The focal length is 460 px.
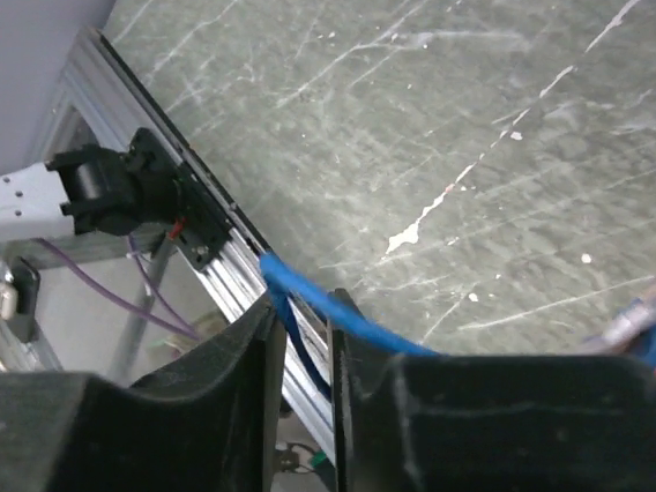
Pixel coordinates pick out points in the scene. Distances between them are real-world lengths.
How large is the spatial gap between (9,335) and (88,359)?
0.246 m

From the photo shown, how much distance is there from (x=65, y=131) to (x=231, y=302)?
41.5 cm

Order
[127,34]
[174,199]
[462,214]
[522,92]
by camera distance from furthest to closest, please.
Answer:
[127,34], [174,199], [462,214], [522,92]

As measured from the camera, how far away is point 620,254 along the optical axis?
0.343 m

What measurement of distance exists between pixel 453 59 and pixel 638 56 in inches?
5.31

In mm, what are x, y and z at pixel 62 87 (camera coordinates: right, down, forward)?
(-399, -239, 669)

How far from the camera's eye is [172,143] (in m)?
0.570

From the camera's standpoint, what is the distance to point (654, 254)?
1.091ft

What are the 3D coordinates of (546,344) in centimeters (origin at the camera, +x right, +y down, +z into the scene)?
(18.1, 8.2, 37.6)

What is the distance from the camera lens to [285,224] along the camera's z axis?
1.627ft

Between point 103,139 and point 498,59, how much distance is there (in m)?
0.529

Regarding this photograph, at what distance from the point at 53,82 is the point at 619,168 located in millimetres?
737

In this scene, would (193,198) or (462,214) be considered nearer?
(462,214)

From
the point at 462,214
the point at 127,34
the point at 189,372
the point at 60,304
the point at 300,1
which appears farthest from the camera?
the point at 60,304

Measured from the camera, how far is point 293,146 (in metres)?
0.480

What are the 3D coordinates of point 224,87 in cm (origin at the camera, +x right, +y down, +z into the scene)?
(-11.9, -18.3, 51.9)

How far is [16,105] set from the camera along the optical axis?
2.156ft

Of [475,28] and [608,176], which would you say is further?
[475,28]

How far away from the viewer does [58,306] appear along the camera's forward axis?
751 millimetres

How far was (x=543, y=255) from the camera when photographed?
0.370m

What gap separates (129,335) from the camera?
65.8 cm

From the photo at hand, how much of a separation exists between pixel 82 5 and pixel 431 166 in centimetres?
53.8
